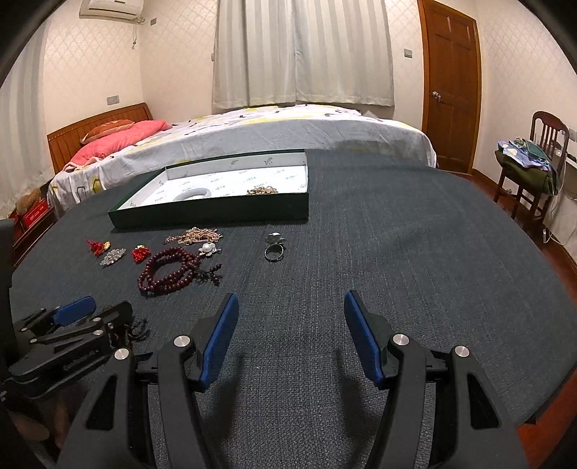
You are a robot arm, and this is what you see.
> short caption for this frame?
Gripper facing jewelry on a bedroom table
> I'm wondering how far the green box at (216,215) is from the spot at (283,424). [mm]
Roughly 240 mm.
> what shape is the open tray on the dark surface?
Rectangular, with low sides
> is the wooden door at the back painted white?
No, the door is brown.
